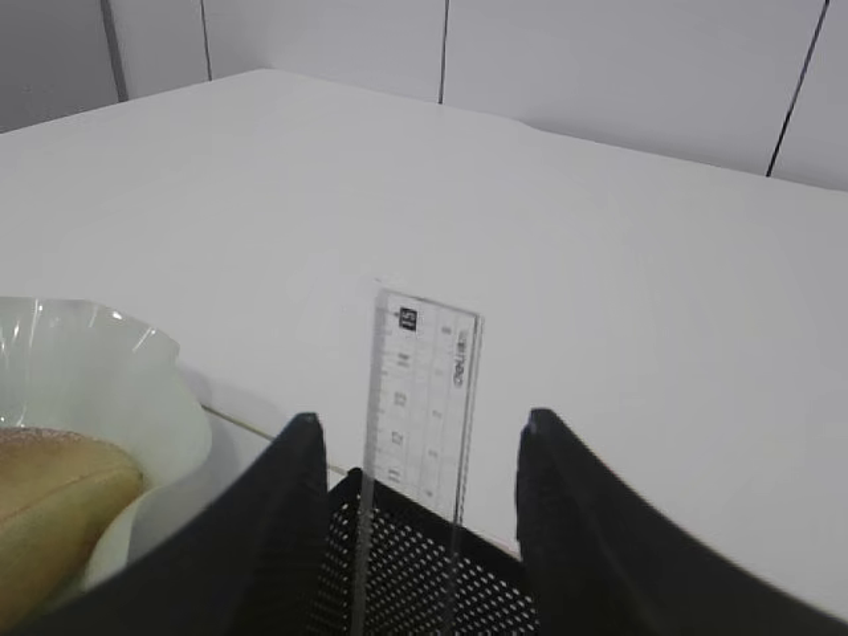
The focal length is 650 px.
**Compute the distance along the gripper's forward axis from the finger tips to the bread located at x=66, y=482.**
Estimated 86 mm.

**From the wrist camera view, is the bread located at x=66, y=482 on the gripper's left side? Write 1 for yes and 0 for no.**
1

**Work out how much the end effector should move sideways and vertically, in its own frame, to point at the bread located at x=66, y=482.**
The gripper should go 123 mm to the left and 83 mm down.

